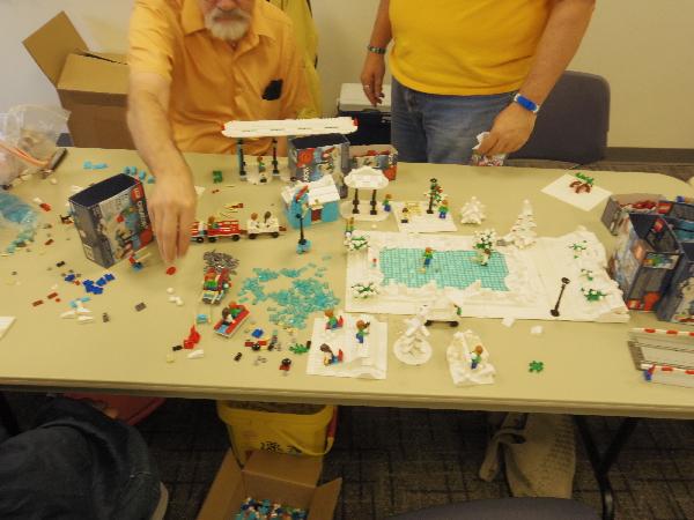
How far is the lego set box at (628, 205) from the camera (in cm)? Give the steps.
Edges: (607, 229), (662, 195)
Real size ~ 14.4 cm
Size in the image = sqrt((662 - 607)**2 + (229 - 195)**2) = 65 px
Focal length ~ 540 px
Depth = focal length * real size / size in the image = 540 * 14.4 / 65 = 119.6 cm
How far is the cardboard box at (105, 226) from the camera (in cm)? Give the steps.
Edges: (98, 182), (125, 258)
Real size ~ 15.6 cm
Size in the image = sqrt((125 - 98)**2 + (258 - 182)**2) = 81 px
Depth = focal length * real size / size in the image = 540 * 15.6 / 81 = 104.0 cm
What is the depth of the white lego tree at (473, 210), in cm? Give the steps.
Edges: (473, 196), (472, 223)
Real size ~ 6.3 cm
Size in the image = sqrt((473 - 472)**2 + (223 - 196)**2) = 27 px
Depth = focal length * real size / size in the image = 540 * 6.3 / 27 = 126.0 cm
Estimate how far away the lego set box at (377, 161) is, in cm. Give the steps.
Edges: (349, 161), (397, 161)
Real size ~ 11.9 cm
Size in the image = 397 - 349 = 48 px
Depth = focal length * real size / size in the image = 540 * 11.9 / 48 = 133.9 cm
